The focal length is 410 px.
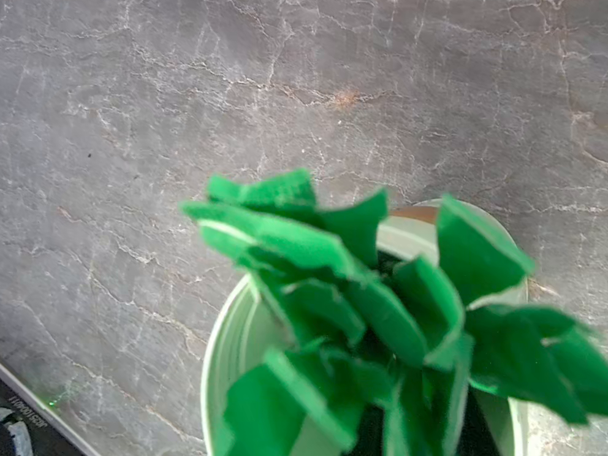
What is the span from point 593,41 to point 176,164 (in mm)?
315

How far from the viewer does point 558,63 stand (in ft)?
0.697

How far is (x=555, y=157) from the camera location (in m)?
0.220

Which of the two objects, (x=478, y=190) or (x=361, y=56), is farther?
(x=361, y=56)

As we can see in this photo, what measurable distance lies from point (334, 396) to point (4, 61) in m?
0.491

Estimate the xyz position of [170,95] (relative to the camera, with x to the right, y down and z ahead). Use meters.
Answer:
(-0.101, -0.101, 0.360)

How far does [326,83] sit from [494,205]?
142mm

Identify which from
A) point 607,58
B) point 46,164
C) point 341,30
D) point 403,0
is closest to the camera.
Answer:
point 607,58

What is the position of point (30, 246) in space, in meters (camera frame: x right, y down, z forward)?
(-0.232, 0.009, 0.453)

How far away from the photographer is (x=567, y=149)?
216 millimetres

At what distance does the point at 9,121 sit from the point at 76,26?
110 mm

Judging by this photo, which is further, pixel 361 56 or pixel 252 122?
pixel 252 122

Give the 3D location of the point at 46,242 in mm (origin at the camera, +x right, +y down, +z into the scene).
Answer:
(-216, 6, 443)

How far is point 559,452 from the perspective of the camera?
9.39 inches

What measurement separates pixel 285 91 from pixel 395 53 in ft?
0.284

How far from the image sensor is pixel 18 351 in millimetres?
472

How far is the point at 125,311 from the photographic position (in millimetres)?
403

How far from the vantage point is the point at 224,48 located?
0.331 meters

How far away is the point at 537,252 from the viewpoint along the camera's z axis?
0.232 metres

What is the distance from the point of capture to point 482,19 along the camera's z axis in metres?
0.232

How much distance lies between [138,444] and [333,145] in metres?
0.285

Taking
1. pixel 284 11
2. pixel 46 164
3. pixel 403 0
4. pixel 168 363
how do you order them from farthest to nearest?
pixel 46 164 → pixel 168 363 → pixel 284 11 → pixel 403 0
